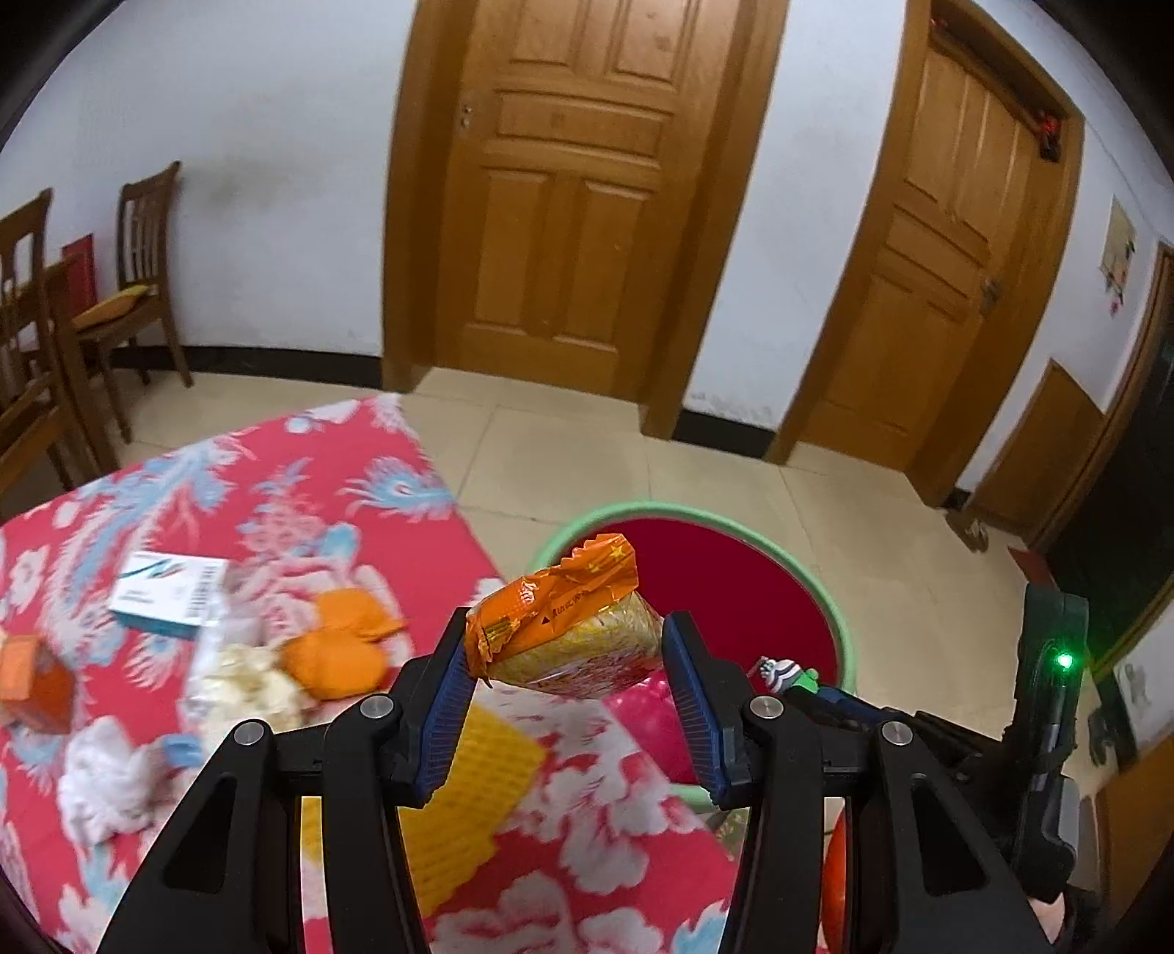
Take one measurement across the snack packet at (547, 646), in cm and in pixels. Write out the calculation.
True size ≈ 4.2 cm
Edge pixels: (489, 679), (639, 595)
Size in pixels = √((639 - 489)² + (679 - 595)²) = 172 px
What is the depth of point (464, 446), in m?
1.272
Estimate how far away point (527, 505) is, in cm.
113.9
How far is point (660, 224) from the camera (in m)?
1.204
